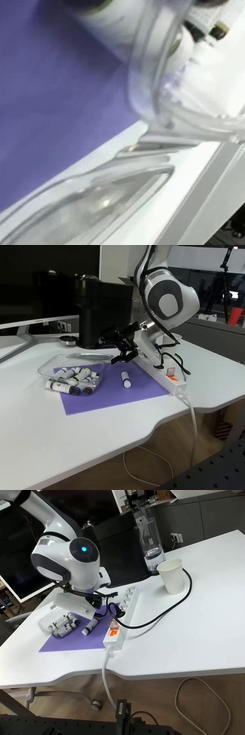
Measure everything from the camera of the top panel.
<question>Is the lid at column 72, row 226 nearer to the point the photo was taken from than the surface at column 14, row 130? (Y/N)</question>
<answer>N</answer>
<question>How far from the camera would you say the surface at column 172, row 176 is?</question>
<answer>Close to 44.4 cm.</answer>
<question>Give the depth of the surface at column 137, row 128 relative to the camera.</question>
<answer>Maybe 32.5 cm.</answer>
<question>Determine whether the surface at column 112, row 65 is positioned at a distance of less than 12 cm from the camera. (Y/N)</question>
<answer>N</answer>
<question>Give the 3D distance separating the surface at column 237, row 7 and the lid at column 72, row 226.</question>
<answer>~15.3 cm</answer>
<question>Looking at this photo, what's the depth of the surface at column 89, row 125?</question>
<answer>It's roughly 27.0 cm from the lens.</answer>
